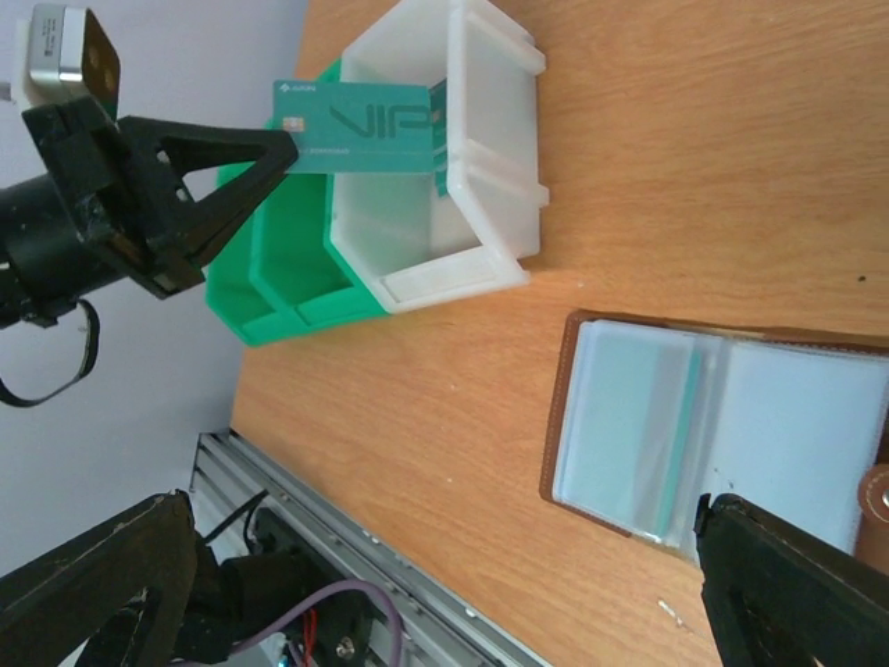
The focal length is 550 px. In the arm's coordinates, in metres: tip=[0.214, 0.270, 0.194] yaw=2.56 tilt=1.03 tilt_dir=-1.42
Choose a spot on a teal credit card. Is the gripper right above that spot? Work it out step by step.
Teal credit card: pixel (371, 128)
Where the gripper would land: (781, 490)
Gap right in the image ≈ -0.148 m
Gap up in the image ≈ 0.187 m
Image right, in the arm's axes = (cos(yaw), sin(yaw)) = (cos(2.56), sin(2.56)) = (-0.836, 0.549)
Image up, in the arm's axes = (-sin(yaw), cos(yaw)) = (-0.549, -0.836)
Move = gap right × image right + gap up × image up = -0.148 × (-0.836, 0.549) + 0.187 × (-0.549, -0.836) = (0.021, -0.238) m
Target = tip + move = (0.214, 0.270) + (0.021, -0.238) = (0.235, 0.032) m
Distance to move = √(0.021² + (-0.238)²) = 0.239 m
Lined up (within 0.02 m)? 0.239 ≥ 0.02, so no
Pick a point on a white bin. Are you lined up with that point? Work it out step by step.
White bin: pixel (424, 249)
Where the gripper would land: (781, 490)
Gap right in the image ≈ -0.214 m
Gap up in the image ≈ 0.161 m
Image right, in the arm's axes = (cos(yaw), sin(yaw)) = (cos(2.56), sin(2.56)) = (-0.836, 0.549)
Image up, in the arm's axes = (-sin(yaw), cos(yaw)) = (-0.549, -0.836)
Move = gap right × image right + gap up × image up = -0.214 × (-0.836, 0.549) + 0.161 × (-0.549, -0.836) = (0.091, -0.252) m
Target = tip + move = (0.214, 0.270) + (0.091, -0.252) = (0.305, 0.018) m
Distance to move = √(0.091² + (-0.252)²) = 0.268 m
Lined up (within 0.02 m)? 0.268 ≥ 0.02, so no
